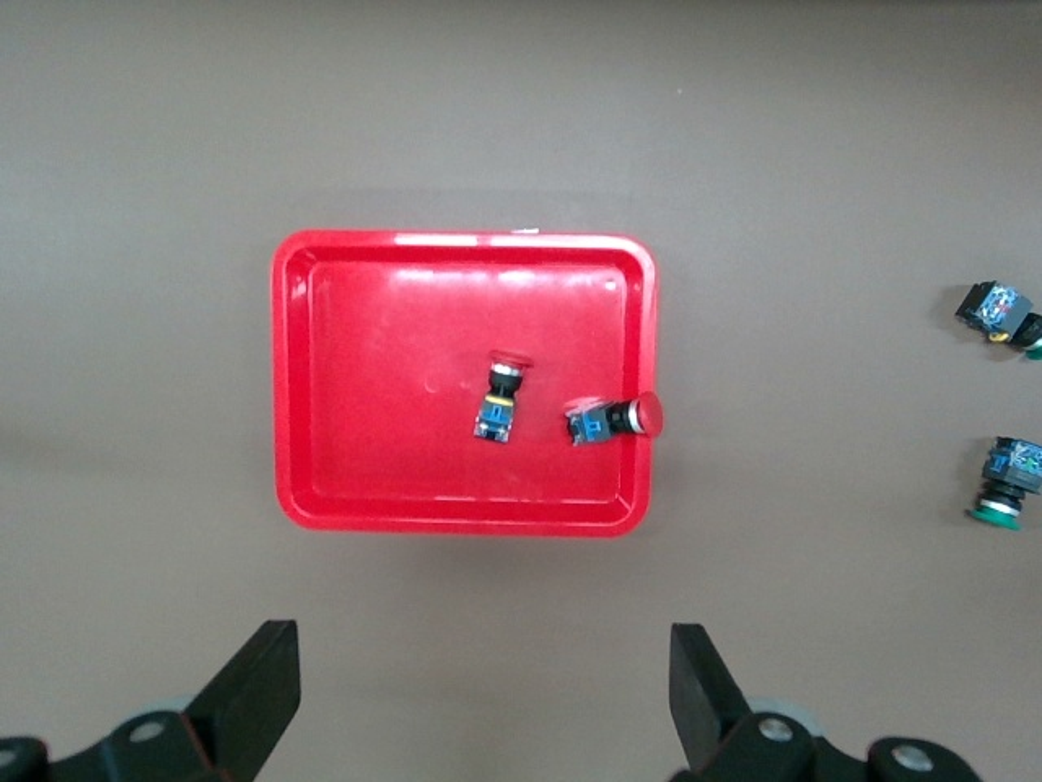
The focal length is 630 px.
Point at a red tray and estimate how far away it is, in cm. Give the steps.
Location: (388, 318)
Endpoints: (274, 378), (654, 387)
Apparent span = √((654 − 274)² + (387 − 378)²) = 380 px
Physical span ≈ 33.3 cm
Distance = focal length × physical span / apparent span = 630 × 33.3 / 380 = 55.2 cm
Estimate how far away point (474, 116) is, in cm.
54.8
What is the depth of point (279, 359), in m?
0.554
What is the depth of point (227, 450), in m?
0.591
